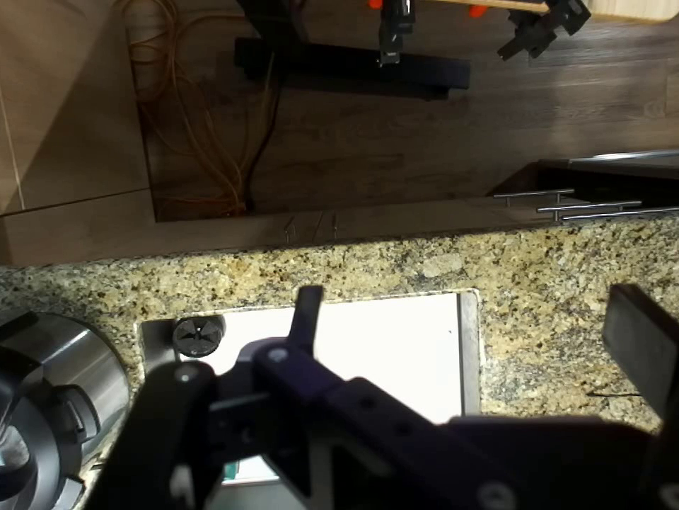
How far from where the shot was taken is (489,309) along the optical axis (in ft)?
2.613

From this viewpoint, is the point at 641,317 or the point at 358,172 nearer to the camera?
the point at 641,317

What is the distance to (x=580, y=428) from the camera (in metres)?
0.092

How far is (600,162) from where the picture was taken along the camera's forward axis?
1.212 meters

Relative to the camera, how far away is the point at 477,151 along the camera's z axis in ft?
5.270

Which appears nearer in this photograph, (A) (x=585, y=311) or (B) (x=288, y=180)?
(A) (x=585, y=311)

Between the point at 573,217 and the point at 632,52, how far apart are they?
3.357 ft

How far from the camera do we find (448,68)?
1.515m

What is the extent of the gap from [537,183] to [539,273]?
0.927m

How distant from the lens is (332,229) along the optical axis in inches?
38.26

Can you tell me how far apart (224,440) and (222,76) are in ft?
5.301

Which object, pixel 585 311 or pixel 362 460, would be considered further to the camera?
pixel 585 311

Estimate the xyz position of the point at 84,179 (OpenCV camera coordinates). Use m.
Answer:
(-0.542, -0.161, 1.144)

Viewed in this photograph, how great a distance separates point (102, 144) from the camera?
50.07 inches

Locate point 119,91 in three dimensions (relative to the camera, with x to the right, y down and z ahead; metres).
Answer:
(-0.596, -0.446, 1.452)

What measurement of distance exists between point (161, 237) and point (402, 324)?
0.493 meters

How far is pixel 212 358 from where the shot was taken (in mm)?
983

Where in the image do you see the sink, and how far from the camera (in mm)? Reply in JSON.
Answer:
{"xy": [472, 355], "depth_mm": 872}
